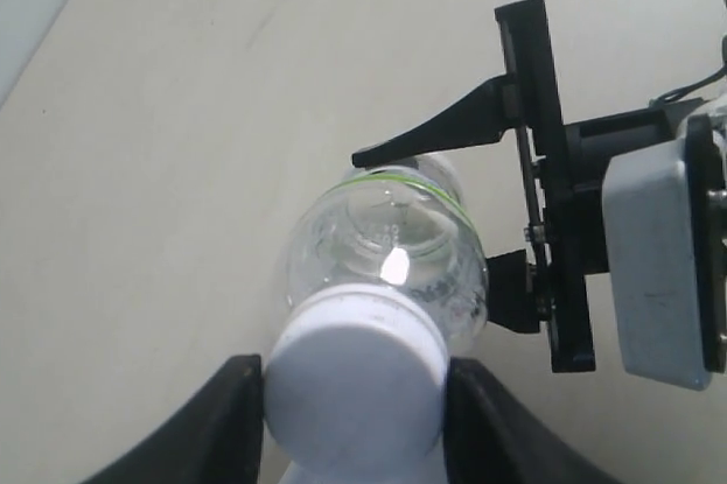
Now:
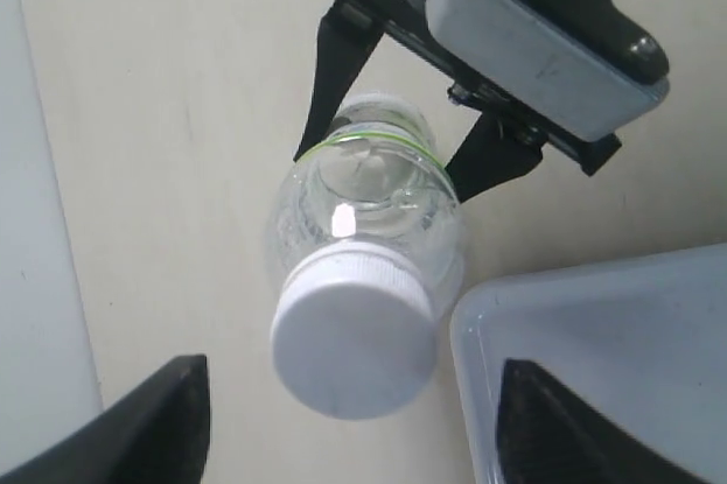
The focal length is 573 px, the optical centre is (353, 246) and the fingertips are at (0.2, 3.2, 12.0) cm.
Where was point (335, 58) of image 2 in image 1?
[470, 120]
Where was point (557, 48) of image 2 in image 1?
[684, 290]
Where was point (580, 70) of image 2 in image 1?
[678, 320]
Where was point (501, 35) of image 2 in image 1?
[655, 243]
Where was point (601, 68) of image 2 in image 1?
[696, 331]
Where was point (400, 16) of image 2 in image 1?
[547, 137]
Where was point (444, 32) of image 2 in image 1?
[613, 199]
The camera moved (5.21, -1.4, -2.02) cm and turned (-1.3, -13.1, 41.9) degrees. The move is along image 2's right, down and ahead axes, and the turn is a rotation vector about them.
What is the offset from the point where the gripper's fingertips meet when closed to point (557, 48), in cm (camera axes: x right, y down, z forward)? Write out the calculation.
Match in image 1: (684, 290)
Lens distortion: small
Without the rotation = (684, 290) rotated by (1.3, 13.1, -41.9) degrees = (804, -41)
Disparity in x = 804 - 557 = 247 px
Pixels from centre = 804 - 353 = 451 px
Depth = (focal length * move right - pixels from centre * move ahead) / disparity = (573 * 5.21 - 451 * (-2.02)) / 247 = (2985.33 - (-911.02)) / 247 = 3896.35 / 247 = 15.8 cm
Right of the camera = (x - centre x) * depth / focal length = (557 - 353) * 15.8 / 573 = 5.6 cm
Down from the camera = (y - centre y) * depth / focal length = (48 - 246) * 15.8 / 573 = -5.5 cm
Offset = (right, down, depth) - fingertips = (5.6, -5.5, 15.8) - (0.2, 3.2, 12.0) = (5.4, -8.7, 3.8) cm
Would the fingertips close on that exact spot? no
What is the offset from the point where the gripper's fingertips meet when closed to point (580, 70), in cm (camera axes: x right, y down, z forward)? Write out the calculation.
Match in image 1: (678, 320)
Lens distortion: small
Without the rotation = (678, 320) rotated by (1.3, 13.1, -41.9) degrees = (823, -10)
Disparity in x = 823 - 580 = 243 px
Pixels from centre = 823 - 353 = 470 px
Depth = (focal length * move right - pixels from centre * move ahead) / disparity = (573 * 5.21 - 470 * (-2.02)) / 243 = (2985.33 - (-949.4)) / 243 = 3934.73 / 243 = 16.2 cm
Right of the camera = (x - centre x) * depth / focal length = (580 - 353) * 16.2 / 573 = 6.4 cm
Down from the camera = (y - centre y) * depth / focal length = (70 - 246) * 16.2 / 573 = -5.0 cm
Offset = (right, down, depth) - fingertips = (6.4, -5.0, 16.2) - (0.2, 3.2, 12.0) = (6.2, -8.2, 4.2) cm
Would the fingertips close on that exact spot? no
